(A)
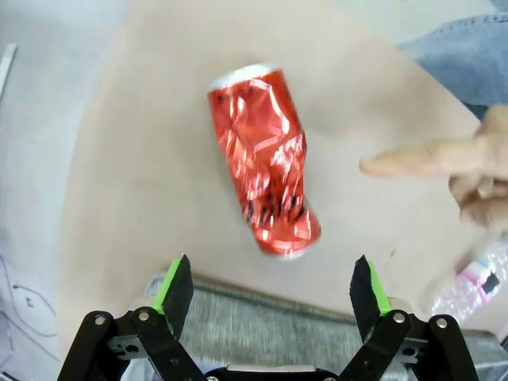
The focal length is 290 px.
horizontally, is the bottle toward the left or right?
Right.
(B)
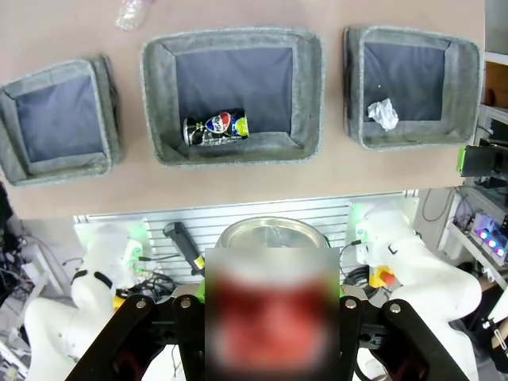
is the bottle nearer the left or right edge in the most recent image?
Left.
